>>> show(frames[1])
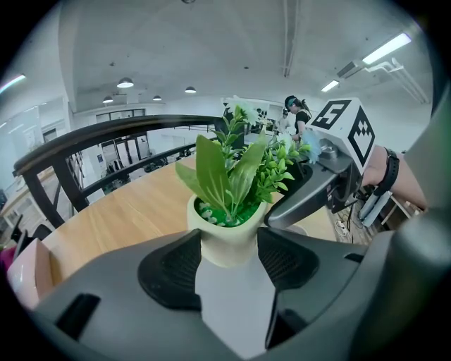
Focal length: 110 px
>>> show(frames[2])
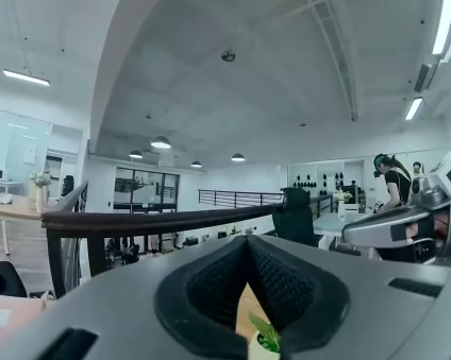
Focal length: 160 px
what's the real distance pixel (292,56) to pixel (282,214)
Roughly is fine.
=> Looks like 2.9 m.
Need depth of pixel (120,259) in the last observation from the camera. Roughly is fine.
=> Approximately 6.2 m.
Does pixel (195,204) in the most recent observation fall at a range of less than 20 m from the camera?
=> yep
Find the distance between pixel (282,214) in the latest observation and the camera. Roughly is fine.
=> 1.1 m from the camera.
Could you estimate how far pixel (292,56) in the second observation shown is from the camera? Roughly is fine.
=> The depth is 2.3 m.
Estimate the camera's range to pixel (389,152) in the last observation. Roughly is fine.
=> 3.5 m.
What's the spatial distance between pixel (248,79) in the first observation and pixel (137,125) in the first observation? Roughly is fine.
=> That's roughly 6.0 m.
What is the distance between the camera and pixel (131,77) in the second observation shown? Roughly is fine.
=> Somewhere near 3.1 m.
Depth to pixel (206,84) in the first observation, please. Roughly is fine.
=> Roughly 4.5 m from the viewpoint.
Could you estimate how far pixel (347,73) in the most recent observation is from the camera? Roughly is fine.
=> The depth is 2.2 m.
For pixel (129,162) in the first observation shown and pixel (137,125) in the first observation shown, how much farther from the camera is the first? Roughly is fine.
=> I'd say 5.6 m.
